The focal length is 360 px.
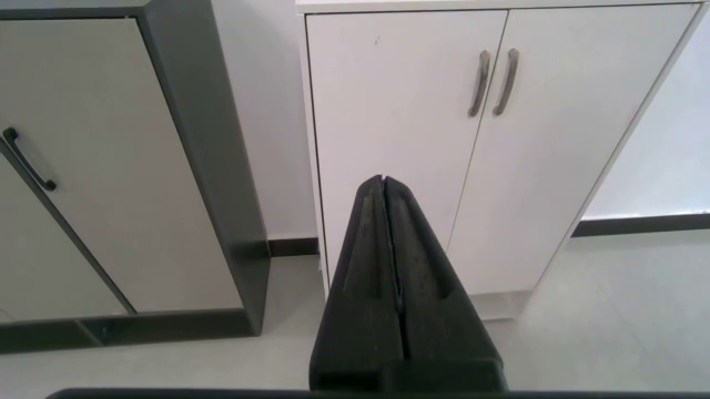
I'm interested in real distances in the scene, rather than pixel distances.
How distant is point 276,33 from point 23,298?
0.712m

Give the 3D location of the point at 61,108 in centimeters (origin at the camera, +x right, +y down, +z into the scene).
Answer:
(-37.1, -12.3, 45.6)

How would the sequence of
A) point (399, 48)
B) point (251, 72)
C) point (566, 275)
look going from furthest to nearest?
point (566, 275) > point (251, 72) > point (399, 48)

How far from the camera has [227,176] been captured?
0.680 meters

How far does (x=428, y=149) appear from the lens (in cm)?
54.1

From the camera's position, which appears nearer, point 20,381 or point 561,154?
point 561,154

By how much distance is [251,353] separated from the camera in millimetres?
849

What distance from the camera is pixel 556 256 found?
72.6 cm

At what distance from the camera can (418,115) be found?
19.80 inches

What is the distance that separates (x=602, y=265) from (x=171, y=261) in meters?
1.112

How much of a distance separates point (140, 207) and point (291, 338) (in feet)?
1.571

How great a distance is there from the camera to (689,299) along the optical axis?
3.151ft

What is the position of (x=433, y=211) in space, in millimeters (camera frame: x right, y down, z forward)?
(136, 11, 626)

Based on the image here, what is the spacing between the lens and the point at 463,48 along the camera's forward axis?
44.5 centimetres

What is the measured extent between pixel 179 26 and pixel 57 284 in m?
0.549

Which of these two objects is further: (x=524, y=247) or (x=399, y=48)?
(x=524, y=247)

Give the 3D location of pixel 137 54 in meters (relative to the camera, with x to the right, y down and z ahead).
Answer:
(-0.255, -0.176, 0.422)

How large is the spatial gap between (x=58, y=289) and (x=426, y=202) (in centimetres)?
71.9

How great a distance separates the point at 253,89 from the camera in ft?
2.398

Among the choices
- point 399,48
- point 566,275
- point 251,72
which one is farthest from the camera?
point 566,275

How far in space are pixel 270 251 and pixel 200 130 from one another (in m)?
0.548

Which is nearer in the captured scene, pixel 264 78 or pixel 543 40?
pixel 543 40

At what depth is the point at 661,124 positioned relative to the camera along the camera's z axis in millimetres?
872
